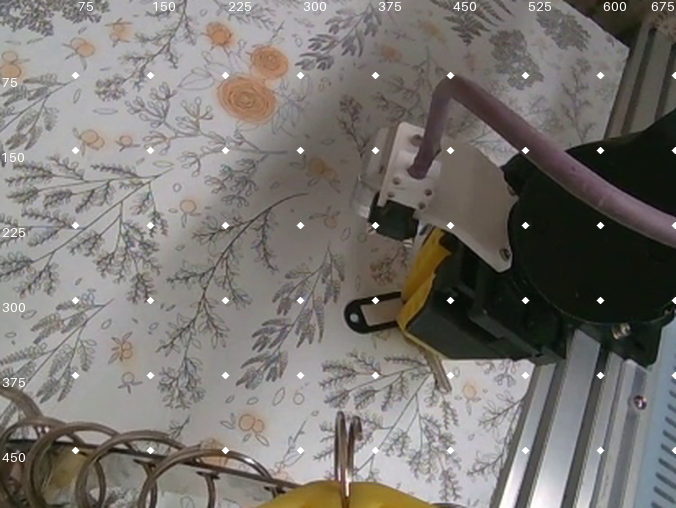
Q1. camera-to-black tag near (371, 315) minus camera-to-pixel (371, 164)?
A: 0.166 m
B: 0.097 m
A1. B

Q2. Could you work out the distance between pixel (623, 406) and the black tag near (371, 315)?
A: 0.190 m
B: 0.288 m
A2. A

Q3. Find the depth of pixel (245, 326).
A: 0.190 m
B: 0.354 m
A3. B

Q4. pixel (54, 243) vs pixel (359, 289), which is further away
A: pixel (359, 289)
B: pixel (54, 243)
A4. A

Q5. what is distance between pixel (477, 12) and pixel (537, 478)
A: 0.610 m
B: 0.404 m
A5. B

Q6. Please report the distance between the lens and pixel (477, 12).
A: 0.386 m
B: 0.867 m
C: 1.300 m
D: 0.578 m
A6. D

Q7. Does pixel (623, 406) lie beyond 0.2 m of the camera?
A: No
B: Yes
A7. B

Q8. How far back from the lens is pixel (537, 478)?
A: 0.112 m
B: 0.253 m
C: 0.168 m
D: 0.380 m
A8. D

